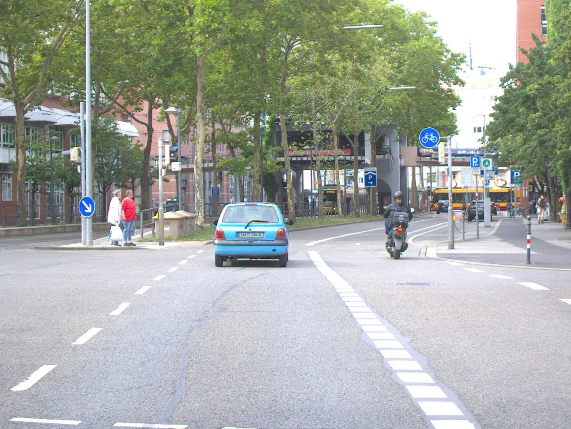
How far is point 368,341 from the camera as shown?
40.9ft

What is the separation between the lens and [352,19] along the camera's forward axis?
6233 cm

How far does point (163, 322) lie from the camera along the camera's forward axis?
14198 millimetres

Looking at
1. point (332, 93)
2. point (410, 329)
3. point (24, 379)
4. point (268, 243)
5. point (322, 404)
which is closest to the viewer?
point (322, 404)

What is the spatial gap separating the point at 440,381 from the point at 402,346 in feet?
6.79

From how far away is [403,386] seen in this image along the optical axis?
9588 millimetres

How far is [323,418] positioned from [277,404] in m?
0.56

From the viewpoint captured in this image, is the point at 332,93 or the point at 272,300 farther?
the point at 332,93

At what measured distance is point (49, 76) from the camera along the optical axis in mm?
67916

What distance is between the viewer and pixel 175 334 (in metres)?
13.1

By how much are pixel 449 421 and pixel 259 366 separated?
2829 mm

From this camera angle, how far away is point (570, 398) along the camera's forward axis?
914 cm

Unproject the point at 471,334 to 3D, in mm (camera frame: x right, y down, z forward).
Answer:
(1978, 1265, 13015)

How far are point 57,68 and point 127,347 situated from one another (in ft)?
162

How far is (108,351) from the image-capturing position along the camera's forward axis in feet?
38.3

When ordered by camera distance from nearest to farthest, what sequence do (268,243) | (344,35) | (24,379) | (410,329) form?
(24,379)
(410,329)
(268,243)
(344,35)

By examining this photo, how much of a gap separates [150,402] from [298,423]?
133 centimetres

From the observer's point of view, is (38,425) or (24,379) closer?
(38,425)

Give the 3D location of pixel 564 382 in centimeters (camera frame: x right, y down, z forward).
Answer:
(222, 133, 972)

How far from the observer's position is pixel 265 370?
10.5 metres

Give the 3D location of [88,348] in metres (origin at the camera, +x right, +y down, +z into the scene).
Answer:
(-1.90, 1.28, 11.80)

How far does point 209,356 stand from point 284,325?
110 inches

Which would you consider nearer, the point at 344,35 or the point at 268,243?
the point at 268,243
